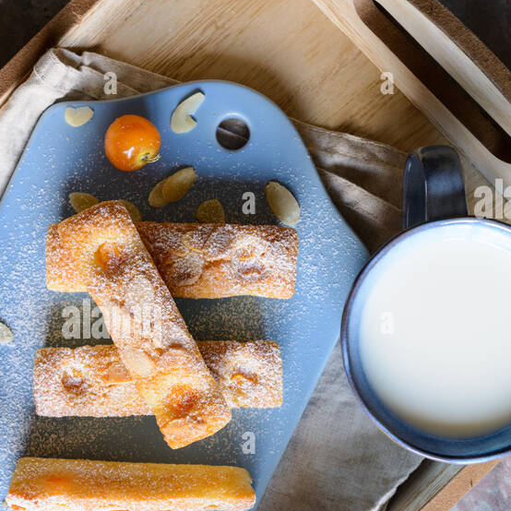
Query: How wide is the golden brown pastry bar at (199, 259), so I know how far to open the claw (cm)? A rough figure will do. Don't use digits.
Result: Three centimetres
Query: How long is it, the golden brown pastry bar at (199, 259) (cm)? A rough figure will do. Don't use digits.
Result: Nine centimetres
Query: What's the depth of the golden brown pastry bar at (199, 259) in this frame (cm)? A rough figure will do. Don't use digits.
Result: Forty-five centimetres
